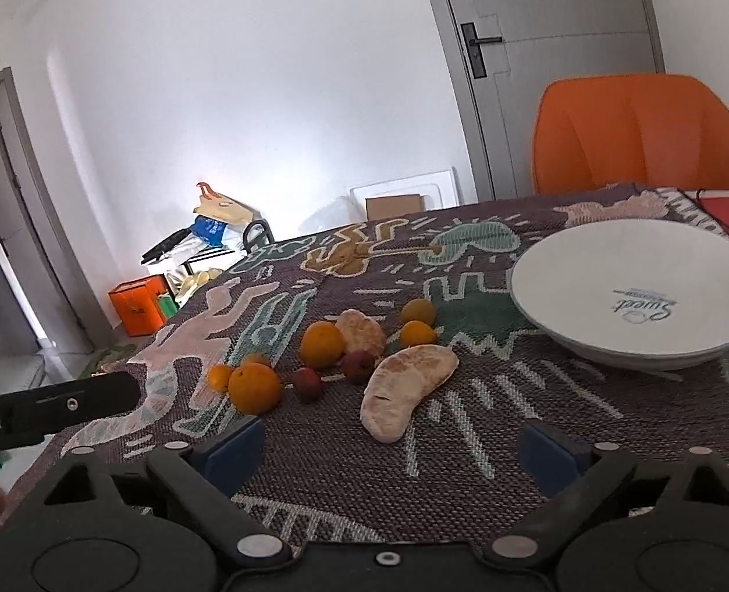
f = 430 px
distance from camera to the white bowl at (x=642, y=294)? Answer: About 0.30 m.
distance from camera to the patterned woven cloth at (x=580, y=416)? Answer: About 0.22 m.
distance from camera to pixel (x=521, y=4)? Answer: About 1.33 m.
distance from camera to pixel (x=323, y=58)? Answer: About 1.66 m.
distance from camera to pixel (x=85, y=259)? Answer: About 2.41 m.
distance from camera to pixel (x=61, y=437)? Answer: About 0.37 m.
